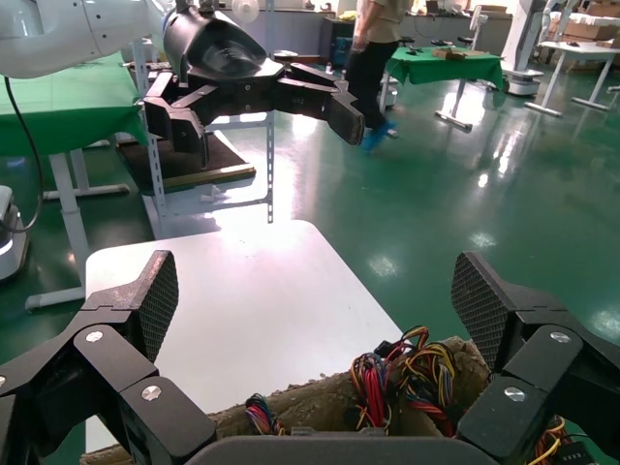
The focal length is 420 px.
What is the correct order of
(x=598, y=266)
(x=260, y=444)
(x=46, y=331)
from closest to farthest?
1. (x=260, y=444)
2. (x=46, y=331)
3. (x=598, y=266)

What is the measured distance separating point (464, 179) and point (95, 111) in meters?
2.523

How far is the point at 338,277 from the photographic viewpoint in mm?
982

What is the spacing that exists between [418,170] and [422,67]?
1284 millimetres

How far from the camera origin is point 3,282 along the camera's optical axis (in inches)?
69.63

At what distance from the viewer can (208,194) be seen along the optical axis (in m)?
1.851

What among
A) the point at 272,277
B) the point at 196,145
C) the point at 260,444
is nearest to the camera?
the point at 260,444

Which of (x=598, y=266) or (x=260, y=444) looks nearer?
(x=260, y=444)

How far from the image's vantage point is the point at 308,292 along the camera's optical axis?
941 mm

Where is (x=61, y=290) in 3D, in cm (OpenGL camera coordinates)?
(-106.9, -24.8, -174.9)

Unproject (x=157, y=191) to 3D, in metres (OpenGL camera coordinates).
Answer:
(-0.619, 0.167, -1.682)

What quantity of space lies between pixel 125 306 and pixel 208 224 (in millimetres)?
1851

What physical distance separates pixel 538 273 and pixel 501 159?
4.903 ft

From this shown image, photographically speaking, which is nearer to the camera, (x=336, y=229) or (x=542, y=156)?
(x=336, y=229)

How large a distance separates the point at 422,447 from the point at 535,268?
8.057ft

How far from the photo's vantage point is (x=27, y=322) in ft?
5.215

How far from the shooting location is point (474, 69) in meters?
4.004

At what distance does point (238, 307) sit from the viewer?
35.01 inches

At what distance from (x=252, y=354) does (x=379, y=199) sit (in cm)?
211.3

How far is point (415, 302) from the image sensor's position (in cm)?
195.0

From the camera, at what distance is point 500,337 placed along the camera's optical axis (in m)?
0.119

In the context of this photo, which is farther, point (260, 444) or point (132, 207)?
point (132, 207)

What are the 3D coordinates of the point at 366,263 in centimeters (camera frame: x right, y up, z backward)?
(28.8, -16.2, -219.1)
